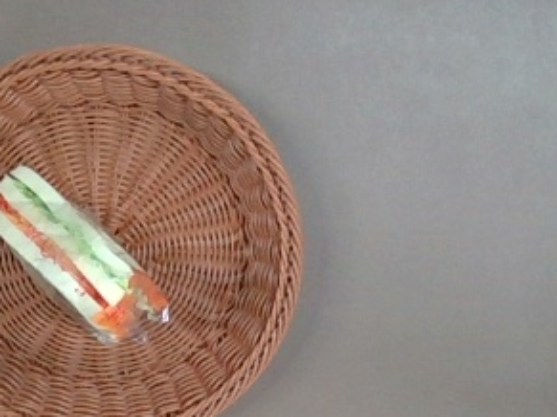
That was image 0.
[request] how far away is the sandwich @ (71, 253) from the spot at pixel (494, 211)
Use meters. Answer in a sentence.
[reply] My estimate is 0.332 metres.
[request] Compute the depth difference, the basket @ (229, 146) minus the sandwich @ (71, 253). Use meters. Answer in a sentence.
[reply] It's 0.072 metres deeper.
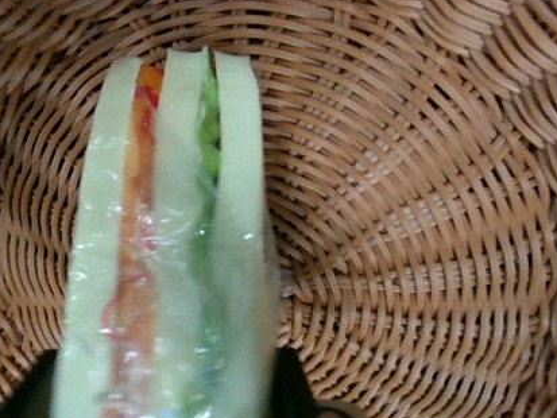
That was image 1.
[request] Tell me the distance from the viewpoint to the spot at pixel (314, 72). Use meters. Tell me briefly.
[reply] Roughly 0.174 metres.
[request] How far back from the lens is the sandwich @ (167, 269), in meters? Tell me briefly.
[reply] Approximately 0.126 metres.
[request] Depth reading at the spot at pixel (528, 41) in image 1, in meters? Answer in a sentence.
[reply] That's 0.148 metres.
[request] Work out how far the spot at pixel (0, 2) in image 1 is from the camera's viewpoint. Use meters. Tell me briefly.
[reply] 0.157 metres, roughly.
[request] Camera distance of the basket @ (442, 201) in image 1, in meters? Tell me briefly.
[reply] Approximately 0.181 metres.
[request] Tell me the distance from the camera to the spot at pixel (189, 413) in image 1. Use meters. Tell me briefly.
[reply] Close to 0.120 metres.
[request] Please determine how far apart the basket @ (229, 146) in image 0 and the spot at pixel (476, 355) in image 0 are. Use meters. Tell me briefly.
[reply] Close to 0.269 metres.
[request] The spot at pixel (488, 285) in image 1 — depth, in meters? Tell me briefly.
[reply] Around 0.190 metres.
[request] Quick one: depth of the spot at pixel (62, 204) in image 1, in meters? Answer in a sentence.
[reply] Its depth is about 0.200 metres.
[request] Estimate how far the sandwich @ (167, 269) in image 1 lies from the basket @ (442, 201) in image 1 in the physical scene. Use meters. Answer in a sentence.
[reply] My estimate is 0.100 metres.
